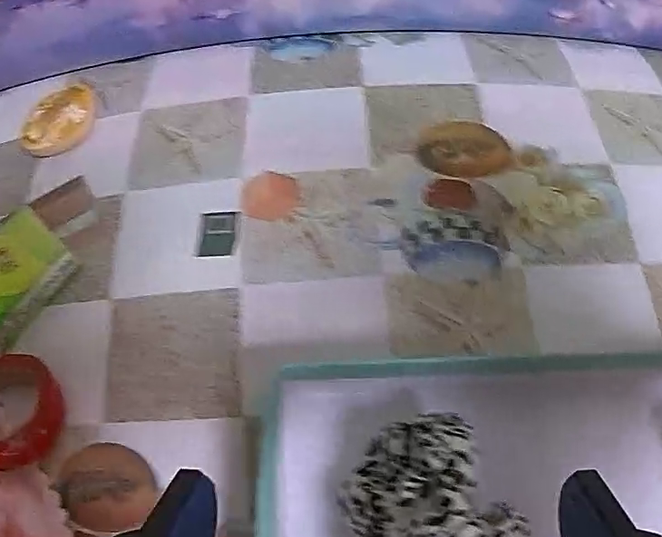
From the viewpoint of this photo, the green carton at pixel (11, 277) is 24.1 centimetres away.
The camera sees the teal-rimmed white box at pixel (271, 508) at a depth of 18.5 centimetres.
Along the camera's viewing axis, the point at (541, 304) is 24.3 centimetres out.
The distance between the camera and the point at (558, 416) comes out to 21.6 centimetres.
